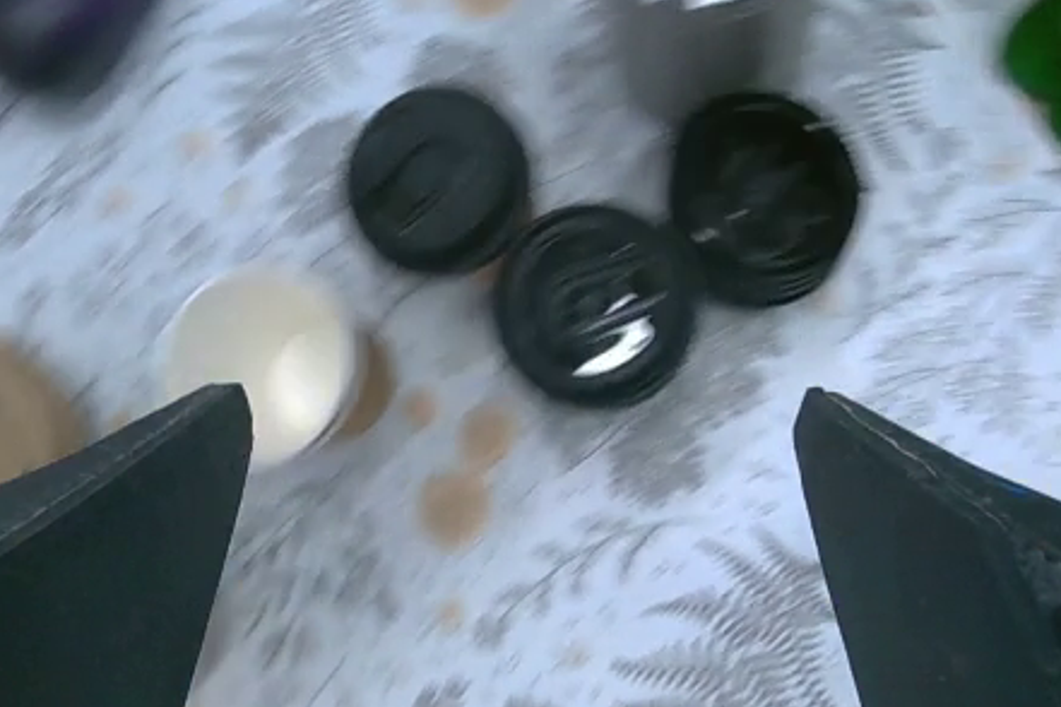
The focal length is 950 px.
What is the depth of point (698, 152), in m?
0.428
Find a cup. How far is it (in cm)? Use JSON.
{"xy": [265, 328], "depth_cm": 41.1}
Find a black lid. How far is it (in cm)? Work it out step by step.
Pixel: (595, 284)
Edges: (596, 205), (596, 405)
Span in the image = 405 - 205 = 200 px
Real span: about 8.2 cm
Distance from the camera = focal length * real span / span in the image = 950 * 8.2 / 200 = 38.9 cm
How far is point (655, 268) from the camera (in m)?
0.379
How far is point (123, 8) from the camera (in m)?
0.535
